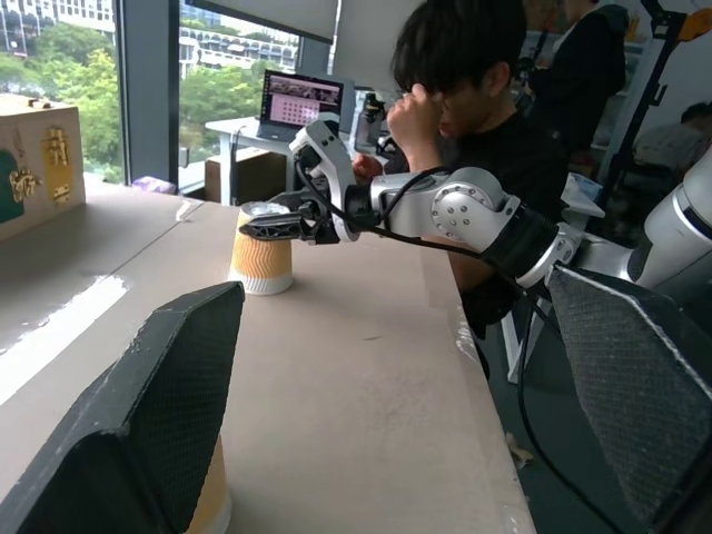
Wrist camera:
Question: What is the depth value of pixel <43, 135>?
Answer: 0.503 m

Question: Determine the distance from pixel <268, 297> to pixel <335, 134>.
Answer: 0.182 m

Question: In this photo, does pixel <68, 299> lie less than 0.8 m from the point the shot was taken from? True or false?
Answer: true

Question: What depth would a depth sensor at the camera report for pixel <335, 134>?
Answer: 0.429 m

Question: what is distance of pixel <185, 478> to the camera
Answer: 0.069 m

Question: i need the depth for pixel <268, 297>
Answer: 0.468 m

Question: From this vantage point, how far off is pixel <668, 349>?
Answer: 0.063 m

